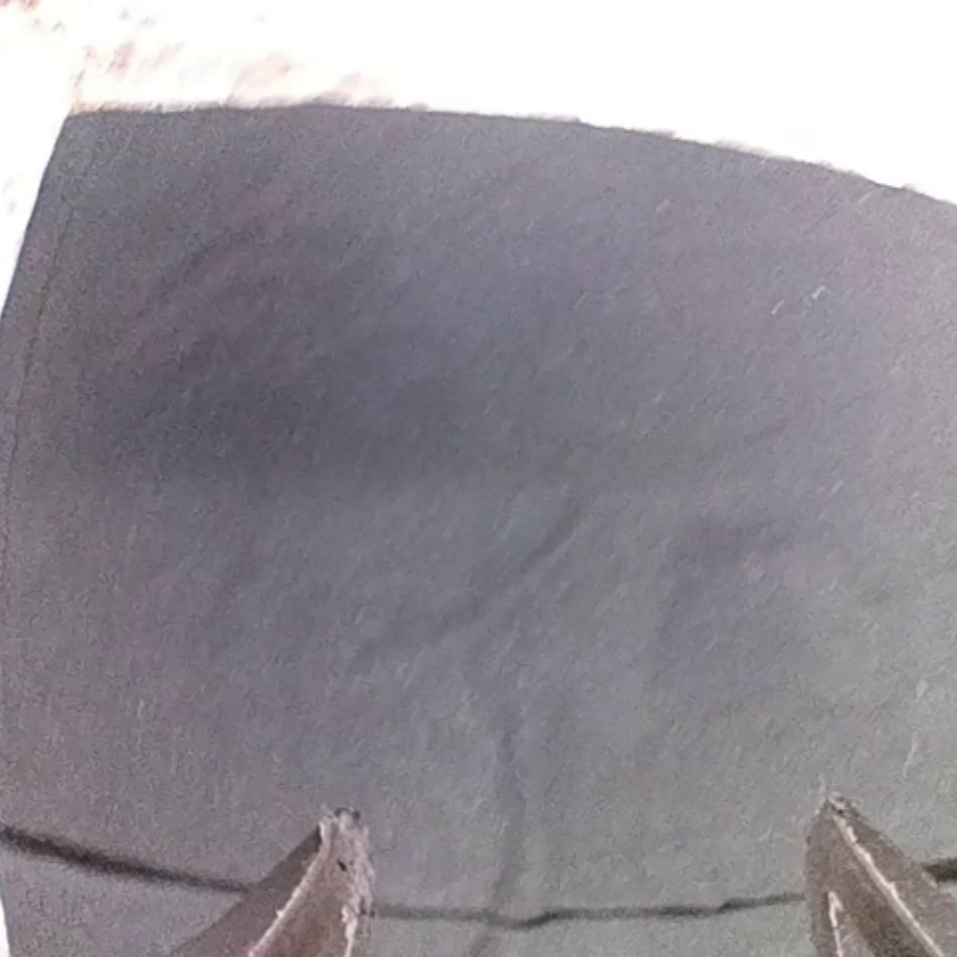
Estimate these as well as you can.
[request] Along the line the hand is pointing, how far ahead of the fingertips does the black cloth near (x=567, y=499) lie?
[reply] 14.3cm.
